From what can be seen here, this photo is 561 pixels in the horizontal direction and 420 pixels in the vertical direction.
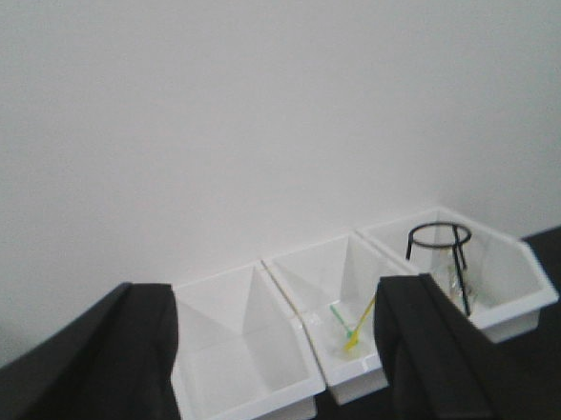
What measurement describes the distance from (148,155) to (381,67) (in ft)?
1.172

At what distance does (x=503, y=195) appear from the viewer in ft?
2.690

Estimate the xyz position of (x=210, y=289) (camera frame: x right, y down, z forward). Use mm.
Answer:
(-102, 115, 688)

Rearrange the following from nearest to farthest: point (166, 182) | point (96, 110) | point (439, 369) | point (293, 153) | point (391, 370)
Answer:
point (439, 369), point (391, 370), point (96, 110), point (166, 182), point (293, 153)

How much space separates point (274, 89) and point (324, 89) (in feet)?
0.248

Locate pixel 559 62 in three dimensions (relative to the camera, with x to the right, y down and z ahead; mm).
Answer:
(461, -245, 777)

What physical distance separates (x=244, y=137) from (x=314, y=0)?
0.208 meters

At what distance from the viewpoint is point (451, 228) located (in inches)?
26.72

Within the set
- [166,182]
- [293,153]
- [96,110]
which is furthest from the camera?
[293,153]

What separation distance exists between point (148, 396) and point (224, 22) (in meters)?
0.584

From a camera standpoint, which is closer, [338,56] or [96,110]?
[96,110]

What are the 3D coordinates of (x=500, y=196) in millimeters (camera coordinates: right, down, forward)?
(379, -23, 818)

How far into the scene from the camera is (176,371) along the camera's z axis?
50.4 centimetres

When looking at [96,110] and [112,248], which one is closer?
[96,110]

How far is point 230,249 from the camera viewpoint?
2.272 ft

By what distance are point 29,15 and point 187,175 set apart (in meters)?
0.264

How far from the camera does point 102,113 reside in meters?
0.590

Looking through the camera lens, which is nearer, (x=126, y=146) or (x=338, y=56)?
(x=126, y=146)

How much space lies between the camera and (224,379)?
0.634m

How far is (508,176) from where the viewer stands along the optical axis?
31.93 inches

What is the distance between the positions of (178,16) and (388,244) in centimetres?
44.9

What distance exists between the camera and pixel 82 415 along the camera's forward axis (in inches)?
2.91

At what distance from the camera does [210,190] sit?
2.163 feet
